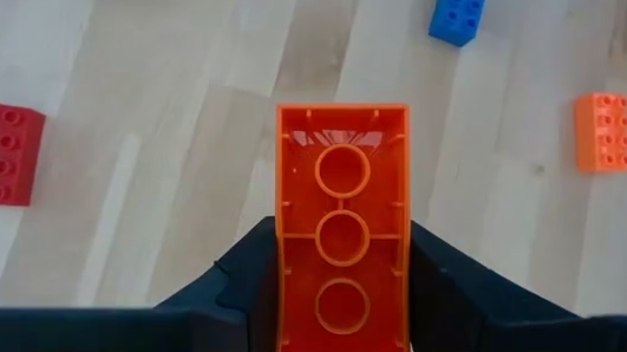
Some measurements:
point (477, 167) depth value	315 mm.
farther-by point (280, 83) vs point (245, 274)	222 mm.
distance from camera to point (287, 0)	302 mm.
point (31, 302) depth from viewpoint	250 mm.
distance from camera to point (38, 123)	255 mm.
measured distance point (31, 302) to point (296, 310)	249 mm.
